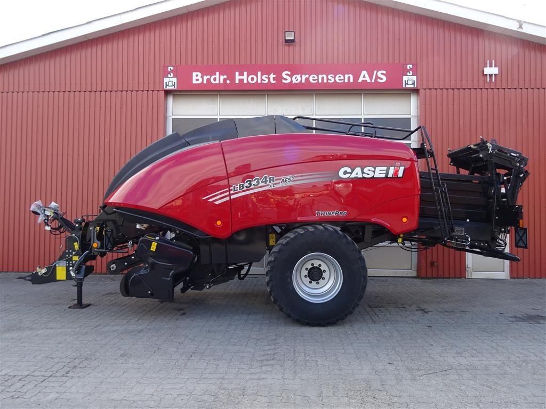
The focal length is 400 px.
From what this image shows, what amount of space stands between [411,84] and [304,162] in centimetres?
525

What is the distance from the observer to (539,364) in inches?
166

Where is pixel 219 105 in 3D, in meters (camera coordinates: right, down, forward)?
(-1.29, -2.39, 9.70)

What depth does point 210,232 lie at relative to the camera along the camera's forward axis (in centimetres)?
546

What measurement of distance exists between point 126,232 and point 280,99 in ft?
17.1

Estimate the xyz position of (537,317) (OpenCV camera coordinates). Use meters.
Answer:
(3.97, 1.70, 6.05)

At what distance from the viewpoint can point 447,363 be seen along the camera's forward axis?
421 centimetres

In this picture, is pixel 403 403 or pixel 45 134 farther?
pixel 45 134

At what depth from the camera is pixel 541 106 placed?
9148 mm

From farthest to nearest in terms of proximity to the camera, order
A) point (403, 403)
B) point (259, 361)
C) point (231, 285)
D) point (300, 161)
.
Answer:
1. point (231, 285)
2. point (300, 161)
3. point (259, 361)
4. point (403, 403)

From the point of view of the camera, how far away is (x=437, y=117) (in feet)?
30.2

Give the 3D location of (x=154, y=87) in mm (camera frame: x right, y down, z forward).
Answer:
(-2791, -2778, 9531)

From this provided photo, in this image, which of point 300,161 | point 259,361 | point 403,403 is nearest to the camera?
point 403,403

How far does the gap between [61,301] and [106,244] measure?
173 cm

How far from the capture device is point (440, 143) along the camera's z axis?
9.18m

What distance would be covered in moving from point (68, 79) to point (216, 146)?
20.6 feet

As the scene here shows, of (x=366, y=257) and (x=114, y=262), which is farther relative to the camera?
(x=366, y=257)

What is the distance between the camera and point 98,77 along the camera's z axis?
31.5ft

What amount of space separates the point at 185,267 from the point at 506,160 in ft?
16.4

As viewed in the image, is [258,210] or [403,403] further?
[258,210]

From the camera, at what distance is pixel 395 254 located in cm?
930

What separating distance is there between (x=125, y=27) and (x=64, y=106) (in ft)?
7.75

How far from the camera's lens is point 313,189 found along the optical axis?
5406 millimetres
